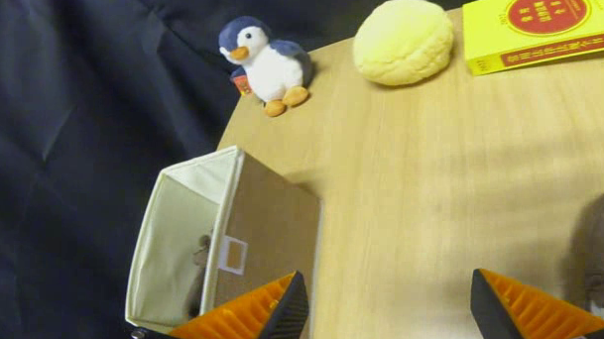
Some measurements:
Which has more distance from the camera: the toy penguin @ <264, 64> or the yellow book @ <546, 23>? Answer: The toy penguin.
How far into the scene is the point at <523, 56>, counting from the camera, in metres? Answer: Roughly 0.341 m.
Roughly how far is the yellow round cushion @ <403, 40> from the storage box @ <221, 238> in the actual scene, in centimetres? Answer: Roughly 37.0 cm.
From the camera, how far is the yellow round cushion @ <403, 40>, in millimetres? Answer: Roughly 406 mm.
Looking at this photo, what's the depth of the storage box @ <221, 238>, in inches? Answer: Roughly 12.1 in.
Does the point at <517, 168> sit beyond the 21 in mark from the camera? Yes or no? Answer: No.
